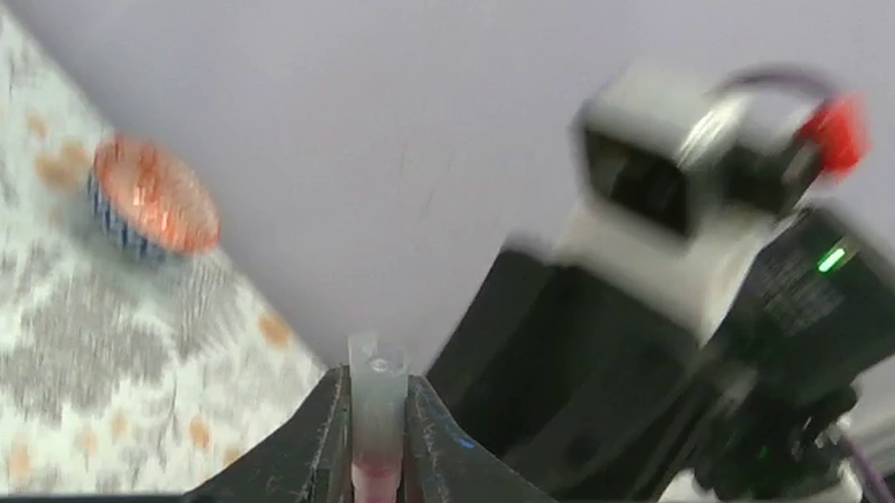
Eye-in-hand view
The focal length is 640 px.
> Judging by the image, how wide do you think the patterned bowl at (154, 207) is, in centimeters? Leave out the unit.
11.3
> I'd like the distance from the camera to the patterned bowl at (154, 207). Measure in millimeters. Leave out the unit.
539
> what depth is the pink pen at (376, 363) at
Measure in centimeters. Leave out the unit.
12.6
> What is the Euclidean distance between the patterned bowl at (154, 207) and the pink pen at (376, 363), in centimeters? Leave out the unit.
46.6
